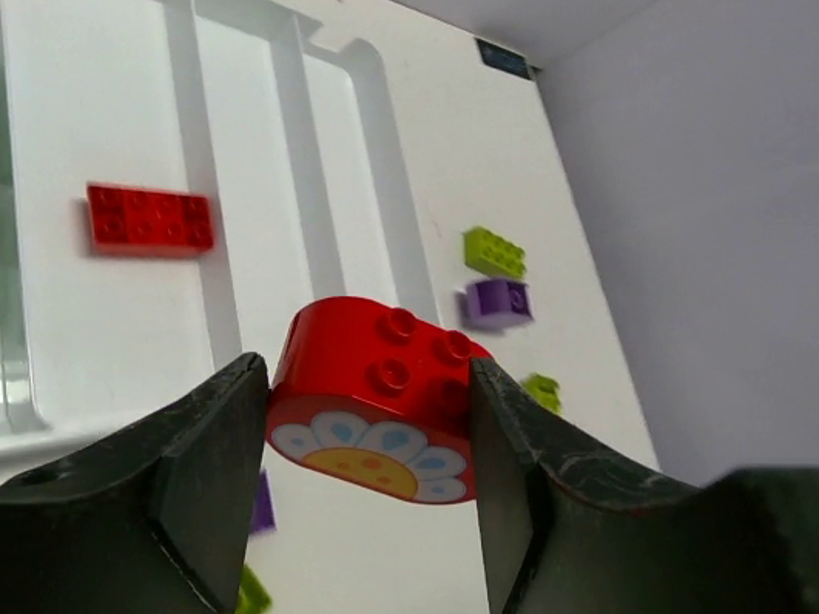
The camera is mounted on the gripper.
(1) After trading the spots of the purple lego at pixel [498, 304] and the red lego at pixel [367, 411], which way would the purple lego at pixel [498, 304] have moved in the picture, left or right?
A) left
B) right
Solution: A
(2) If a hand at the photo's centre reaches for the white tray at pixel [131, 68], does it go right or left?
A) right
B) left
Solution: B
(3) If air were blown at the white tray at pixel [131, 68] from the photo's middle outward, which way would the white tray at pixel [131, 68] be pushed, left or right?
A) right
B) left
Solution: B
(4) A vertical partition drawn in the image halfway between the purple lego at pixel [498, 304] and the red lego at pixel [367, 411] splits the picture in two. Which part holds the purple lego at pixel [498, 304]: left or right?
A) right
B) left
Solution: A
